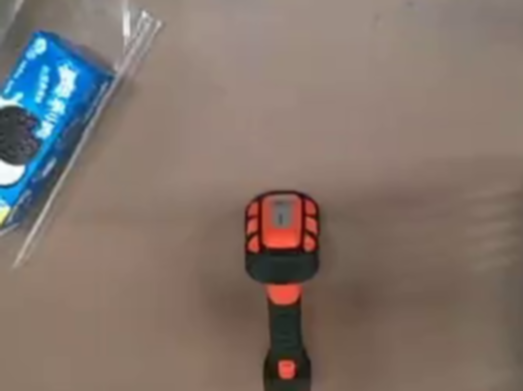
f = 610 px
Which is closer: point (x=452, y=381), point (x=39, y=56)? point (x=39, y=56)
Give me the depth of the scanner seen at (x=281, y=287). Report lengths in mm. 553 millimetres
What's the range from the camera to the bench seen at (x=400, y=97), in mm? 589 millimetres
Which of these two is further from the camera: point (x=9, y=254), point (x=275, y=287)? point (x=9, y=254)
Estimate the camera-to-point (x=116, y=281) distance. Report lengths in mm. 638 millimetres
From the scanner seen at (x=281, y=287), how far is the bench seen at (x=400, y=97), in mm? 217 millimetres
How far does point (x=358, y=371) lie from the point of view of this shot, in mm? 645 millimetres
